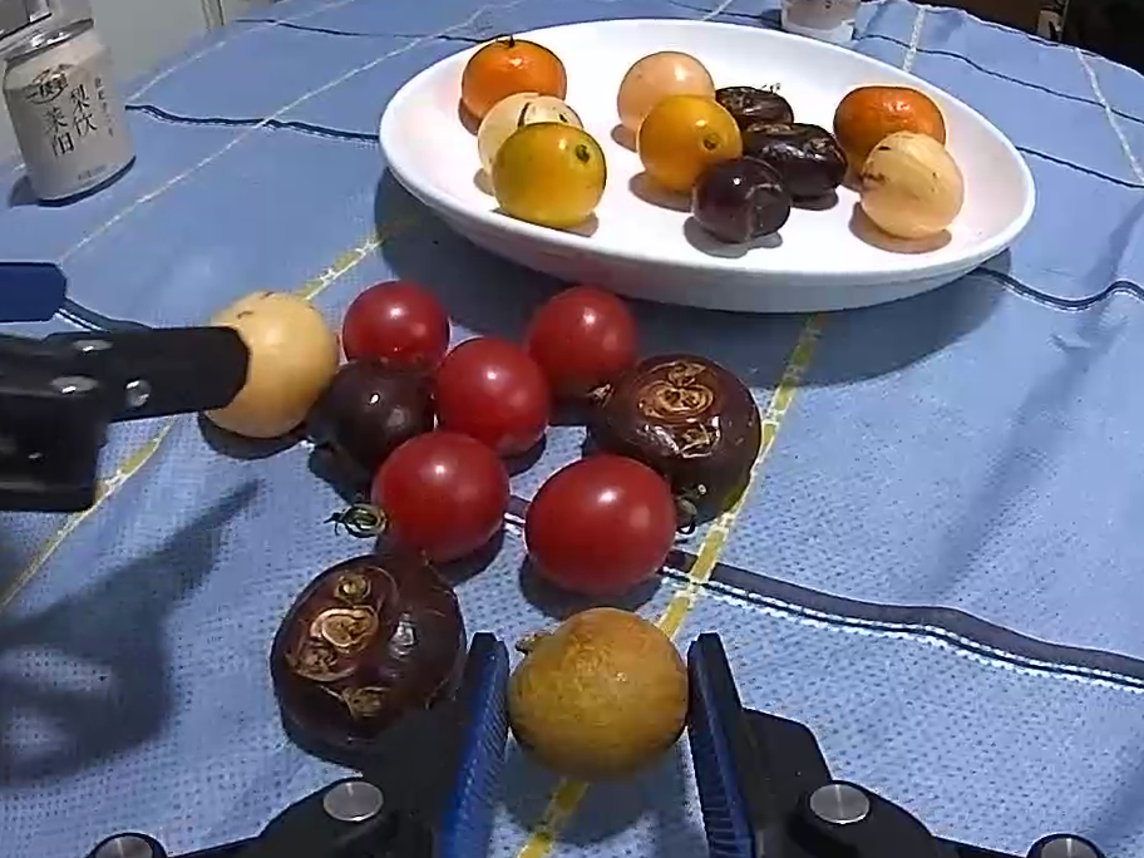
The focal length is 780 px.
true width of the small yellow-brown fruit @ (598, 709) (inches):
1.1
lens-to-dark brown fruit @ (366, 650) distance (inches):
5.3
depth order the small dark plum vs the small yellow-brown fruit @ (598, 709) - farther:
small dark plum
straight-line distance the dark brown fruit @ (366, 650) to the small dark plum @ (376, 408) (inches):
2.6
